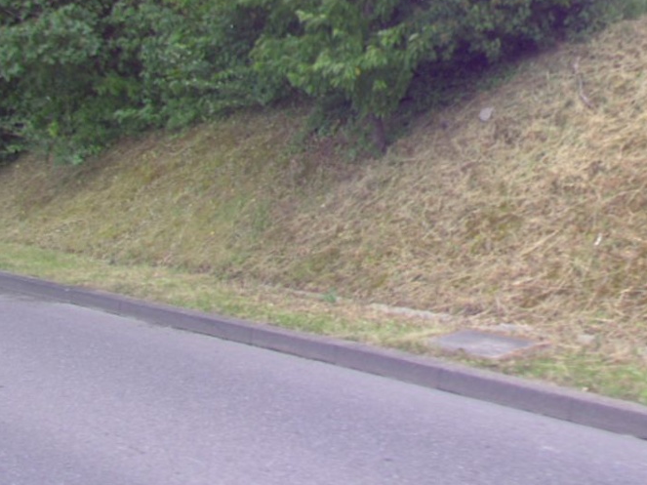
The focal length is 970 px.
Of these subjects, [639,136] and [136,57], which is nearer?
[639,136]

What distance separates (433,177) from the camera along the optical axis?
9850 millimetres

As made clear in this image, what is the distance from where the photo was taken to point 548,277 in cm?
766

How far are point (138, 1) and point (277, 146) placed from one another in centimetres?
512

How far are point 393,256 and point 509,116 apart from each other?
202cm

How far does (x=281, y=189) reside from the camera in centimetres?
1140

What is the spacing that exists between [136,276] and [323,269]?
1976 millimetres

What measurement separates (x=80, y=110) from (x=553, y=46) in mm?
9875

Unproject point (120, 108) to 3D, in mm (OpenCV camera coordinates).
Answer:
(-3197, -2110, 16342)

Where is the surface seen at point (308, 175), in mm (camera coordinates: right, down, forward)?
(-144, -747, 11288)

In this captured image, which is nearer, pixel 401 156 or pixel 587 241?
pixel 587 241

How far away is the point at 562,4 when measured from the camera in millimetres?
10670

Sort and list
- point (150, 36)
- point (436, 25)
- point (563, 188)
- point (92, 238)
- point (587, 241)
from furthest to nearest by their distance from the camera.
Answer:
point (150, 36), point (92, 238), point (436, 25), point (563, 188), point (587, 241)

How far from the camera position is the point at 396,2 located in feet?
32.7

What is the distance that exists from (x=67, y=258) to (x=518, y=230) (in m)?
6.17

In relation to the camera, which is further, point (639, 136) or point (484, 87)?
point (484, 87)

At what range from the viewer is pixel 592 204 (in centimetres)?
822

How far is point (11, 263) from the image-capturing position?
11.6 metres

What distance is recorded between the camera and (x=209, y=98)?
1434 cm

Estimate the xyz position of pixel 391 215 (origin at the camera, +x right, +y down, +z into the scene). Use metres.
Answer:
(0.69, -0.26, 9.72)

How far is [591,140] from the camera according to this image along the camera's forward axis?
906 centimetres

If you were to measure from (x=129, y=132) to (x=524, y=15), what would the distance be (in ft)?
24.8

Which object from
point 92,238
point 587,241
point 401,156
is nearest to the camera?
point 587,241
